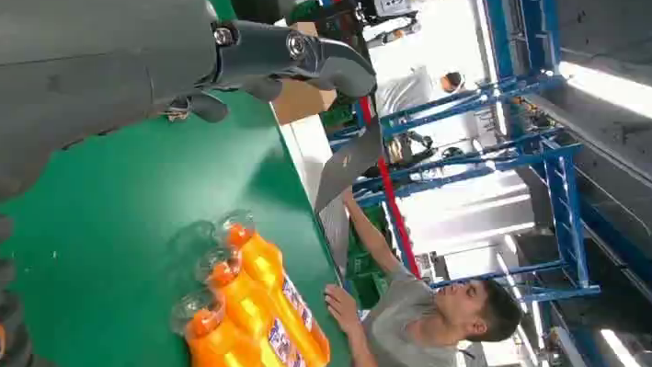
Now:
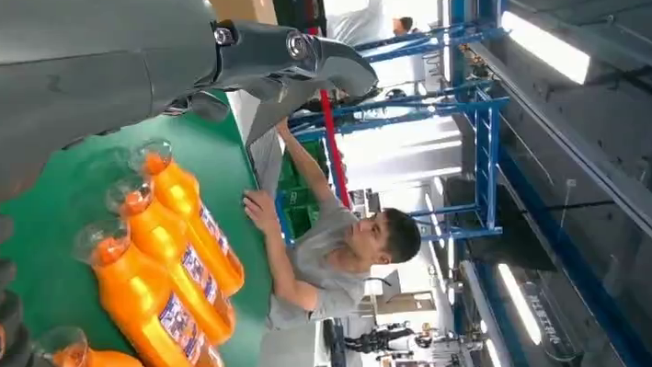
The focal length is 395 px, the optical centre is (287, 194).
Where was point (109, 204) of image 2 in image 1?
[199, 275]
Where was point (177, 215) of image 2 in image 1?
[263, 287]
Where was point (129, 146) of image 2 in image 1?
[212, 220]
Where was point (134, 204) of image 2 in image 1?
[222, 275]
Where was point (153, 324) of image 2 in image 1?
out of view
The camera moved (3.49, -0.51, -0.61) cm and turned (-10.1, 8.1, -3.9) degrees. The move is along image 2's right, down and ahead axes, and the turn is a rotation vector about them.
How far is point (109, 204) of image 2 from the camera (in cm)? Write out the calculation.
Match in image 1: (199, 275)
Lens distortion: small
Corrected for the turn = (199, 275) rotated by (10.1, -8.1, 3.9) degrees = (137, 198)
Disparity in x = 137 - 109 = 28 px
Pixels from centre = 137 - 287 = -150 px
Depth = (focal length · move right - pixels from centre · move ahead) / disparity = (395 · 3.49 - (-150) · (-0.61)) / 28 = (1378.55 - 91.5) / 28 = 1287.05 / 28 = 46.0 cm
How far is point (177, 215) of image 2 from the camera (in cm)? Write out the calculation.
Match in image 1: (263, 287)
Lens distortion: small
Corrected for the turn = (263, 287) rotated by (10.1, -8.1, 3.9) degrees = (203, 213)
Disparity in x = 203 - 177 = 26 px
Pixels from centre = 203 - 287 = -84 px
Depth = (focal length · move right - pixels from centre · move ahead) / disparity = (395 · 3.49 - (-84) · (-0.61)) / 26 = (1378.55 - 51.24) / 26 = 1327.31 / 26 = 51.1 cm
